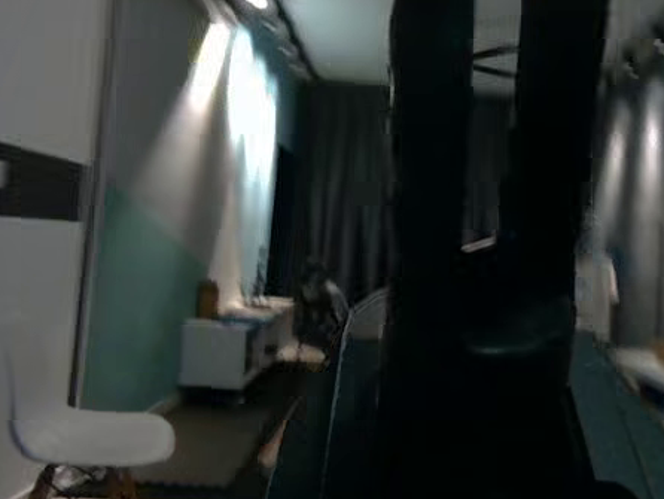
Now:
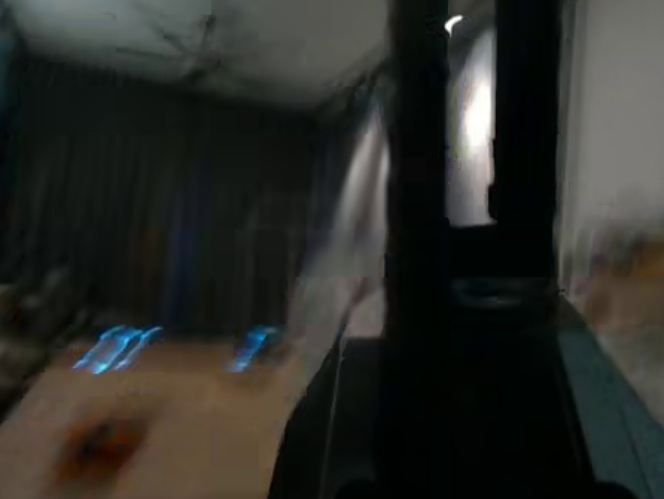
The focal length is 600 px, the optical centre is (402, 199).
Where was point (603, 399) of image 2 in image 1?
on the gripper
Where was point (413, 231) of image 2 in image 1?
on the gripper
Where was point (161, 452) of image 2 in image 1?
hidden
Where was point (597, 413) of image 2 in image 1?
on the gripper
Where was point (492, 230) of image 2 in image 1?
on the gripper
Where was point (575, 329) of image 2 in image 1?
on the gripper
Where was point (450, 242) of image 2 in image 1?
on the gripper
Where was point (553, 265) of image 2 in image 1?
on the gripper
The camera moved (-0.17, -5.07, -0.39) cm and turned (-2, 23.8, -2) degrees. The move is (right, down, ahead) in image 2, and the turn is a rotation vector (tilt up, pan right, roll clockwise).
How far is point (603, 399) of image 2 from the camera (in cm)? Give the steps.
In image 1: it moves with the camera, so can't triangulate
Estimated depth ≈ 7.2 cm
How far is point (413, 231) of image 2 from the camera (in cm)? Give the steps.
In image 1: it moves with the camera, so can't triangulate
Estimated depth ≈ 7.3 cm
